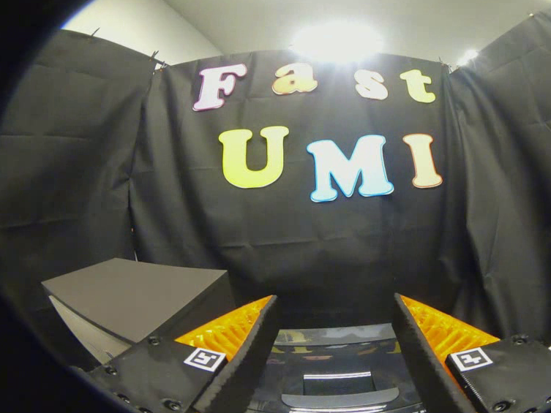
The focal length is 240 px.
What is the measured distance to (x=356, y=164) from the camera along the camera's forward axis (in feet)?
3.112

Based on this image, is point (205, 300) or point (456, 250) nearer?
point (205, 300)

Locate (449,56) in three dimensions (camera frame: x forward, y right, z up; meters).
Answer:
(1.729, 1.871, 2.125)

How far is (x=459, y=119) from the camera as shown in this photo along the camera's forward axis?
0.894 metres

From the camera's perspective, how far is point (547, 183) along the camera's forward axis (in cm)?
41.0

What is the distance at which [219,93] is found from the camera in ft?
3.629

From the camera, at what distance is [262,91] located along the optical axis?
1.099m

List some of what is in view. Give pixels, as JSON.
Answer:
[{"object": "dark glossy top-loading washing machine", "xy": [335, 400]}]

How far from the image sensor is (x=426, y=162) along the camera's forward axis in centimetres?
91.9

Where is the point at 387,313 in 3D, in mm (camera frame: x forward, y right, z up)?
(888, 467, -560)

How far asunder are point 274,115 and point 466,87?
108.1cm

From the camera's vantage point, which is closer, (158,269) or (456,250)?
(158,269)

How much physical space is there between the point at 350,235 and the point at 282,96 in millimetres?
834

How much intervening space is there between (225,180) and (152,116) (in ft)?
1.993

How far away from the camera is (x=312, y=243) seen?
958mm

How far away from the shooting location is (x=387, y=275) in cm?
90.1

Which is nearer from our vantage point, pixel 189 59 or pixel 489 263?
pixel 489 263

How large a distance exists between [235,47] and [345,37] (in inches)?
51.12
